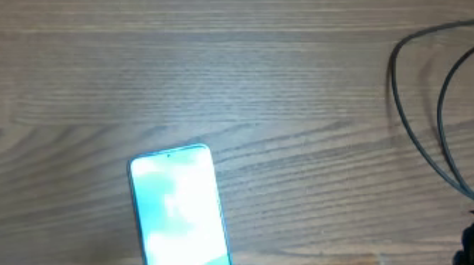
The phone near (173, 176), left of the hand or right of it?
Left
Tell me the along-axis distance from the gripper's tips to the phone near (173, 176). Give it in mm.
273 millimetres
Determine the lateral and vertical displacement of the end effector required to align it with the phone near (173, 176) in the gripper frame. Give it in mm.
Left: 34 millimetres, down: 187 millimetres
